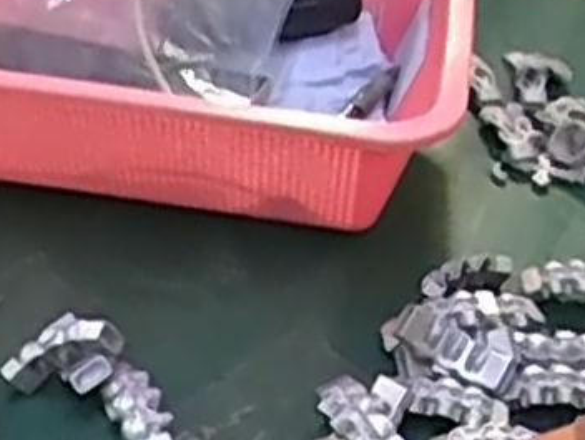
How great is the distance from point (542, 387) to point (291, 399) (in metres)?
0.098

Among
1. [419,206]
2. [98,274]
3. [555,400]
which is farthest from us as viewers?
[419,206]

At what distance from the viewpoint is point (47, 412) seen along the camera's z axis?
0.425m

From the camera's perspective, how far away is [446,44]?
0.495m

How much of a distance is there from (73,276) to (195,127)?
86 mm

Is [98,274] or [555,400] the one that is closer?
[555,400]

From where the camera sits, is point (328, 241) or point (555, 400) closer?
point (555, 400)

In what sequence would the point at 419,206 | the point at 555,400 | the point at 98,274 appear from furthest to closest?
1. the point at 419,206
2. the point at 98,274
3. the point at 555,400

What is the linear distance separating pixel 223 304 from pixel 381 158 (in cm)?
9.2

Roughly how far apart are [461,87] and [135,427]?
19.0 centimetres

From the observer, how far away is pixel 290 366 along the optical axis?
1.494ft

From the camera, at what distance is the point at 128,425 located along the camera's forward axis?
16.32 inches

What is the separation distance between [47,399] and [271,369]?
0.294 feet

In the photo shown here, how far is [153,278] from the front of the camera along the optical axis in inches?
19.15

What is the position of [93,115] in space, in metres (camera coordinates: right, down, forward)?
(-0.084, -0.044, 0.469)

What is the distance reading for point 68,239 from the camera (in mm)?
501

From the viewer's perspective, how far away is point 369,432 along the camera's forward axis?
0.412 m

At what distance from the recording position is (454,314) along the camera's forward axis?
45.4 cm

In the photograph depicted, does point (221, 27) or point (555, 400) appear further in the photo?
point (221, 27)

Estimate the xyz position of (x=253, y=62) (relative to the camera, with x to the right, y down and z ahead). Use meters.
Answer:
(-0.019, -0.079, 0.555)

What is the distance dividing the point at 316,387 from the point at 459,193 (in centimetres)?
15.6

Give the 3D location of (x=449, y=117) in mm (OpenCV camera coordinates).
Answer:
(63, -41, 449)

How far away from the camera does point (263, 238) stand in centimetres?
51.7
